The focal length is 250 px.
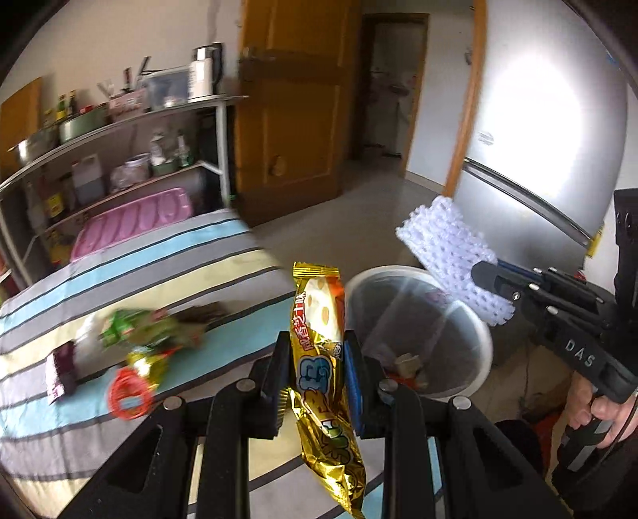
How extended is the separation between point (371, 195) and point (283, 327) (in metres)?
1.822

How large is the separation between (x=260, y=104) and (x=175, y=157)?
48.2cm

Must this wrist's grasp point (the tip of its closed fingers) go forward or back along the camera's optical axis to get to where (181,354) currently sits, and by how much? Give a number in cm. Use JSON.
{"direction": "forward", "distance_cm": 7.5}

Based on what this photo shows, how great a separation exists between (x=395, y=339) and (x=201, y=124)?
4.321ft

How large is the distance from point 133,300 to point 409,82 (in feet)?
12.922

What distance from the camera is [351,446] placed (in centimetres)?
8.8

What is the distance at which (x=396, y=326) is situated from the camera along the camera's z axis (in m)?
0.441

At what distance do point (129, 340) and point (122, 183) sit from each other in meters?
1.110

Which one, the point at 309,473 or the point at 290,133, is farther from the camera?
the point at 290,133

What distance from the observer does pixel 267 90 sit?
913 mm

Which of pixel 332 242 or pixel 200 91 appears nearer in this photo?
pixel 200 91

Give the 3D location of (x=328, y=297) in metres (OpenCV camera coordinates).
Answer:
(0.006, 0.011, 0.117)

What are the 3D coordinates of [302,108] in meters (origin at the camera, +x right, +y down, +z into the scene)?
(-0.070, -0.895, 1.106)

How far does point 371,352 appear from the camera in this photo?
0.448 m

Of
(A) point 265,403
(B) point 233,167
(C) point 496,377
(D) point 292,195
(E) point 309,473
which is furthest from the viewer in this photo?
(D) point 292,195

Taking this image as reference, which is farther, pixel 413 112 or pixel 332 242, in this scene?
pixel 413 112

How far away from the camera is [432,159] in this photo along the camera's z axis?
2085 millimetres

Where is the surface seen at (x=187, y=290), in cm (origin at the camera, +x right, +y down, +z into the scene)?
(-15.6, 1.9, 27.0)

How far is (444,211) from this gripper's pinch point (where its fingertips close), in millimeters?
108

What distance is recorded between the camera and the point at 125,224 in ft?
2.370

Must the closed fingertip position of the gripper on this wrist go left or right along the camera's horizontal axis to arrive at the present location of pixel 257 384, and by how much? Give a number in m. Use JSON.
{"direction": "left", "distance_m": 0.020}

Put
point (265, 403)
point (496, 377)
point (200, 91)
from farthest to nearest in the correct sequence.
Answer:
point (496, 377) → point (200, 91) → point (265, 403)

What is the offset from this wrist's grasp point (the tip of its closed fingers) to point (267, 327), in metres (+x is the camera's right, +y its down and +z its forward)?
(-0.049, 0.019, 0.113)

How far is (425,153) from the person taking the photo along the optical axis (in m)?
2.101

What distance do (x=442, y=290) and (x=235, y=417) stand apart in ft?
1.326

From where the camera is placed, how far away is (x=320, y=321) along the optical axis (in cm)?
11.2

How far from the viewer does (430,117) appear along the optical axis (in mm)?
1867
